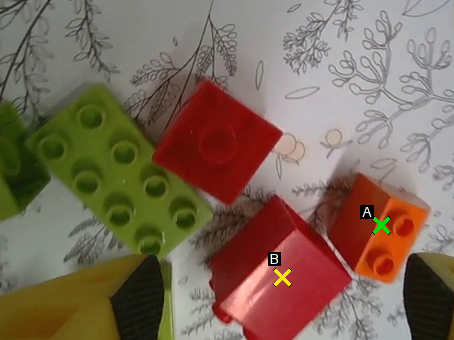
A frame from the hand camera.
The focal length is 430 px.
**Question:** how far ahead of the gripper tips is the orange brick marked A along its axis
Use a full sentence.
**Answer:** In the gripper's forward direction, the gap from the tips to the orange brick marked A measures 52 mm.

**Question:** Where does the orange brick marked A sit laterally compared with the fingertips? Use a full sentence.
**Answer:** To line the gripper up with the orange brick marked A, it needs to move 36 mm to the right.

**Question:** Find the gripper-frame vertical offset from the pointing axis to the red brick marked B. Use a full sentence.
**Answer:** In the gripper frame, the vertical correction needed to align with the red brick marked B is 40 mm down.

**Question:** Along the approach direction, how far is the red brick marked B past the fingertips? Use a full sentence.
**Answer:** In the pointing direction, the distance still to close between the jaws and the red brick marked B is 37 mm.

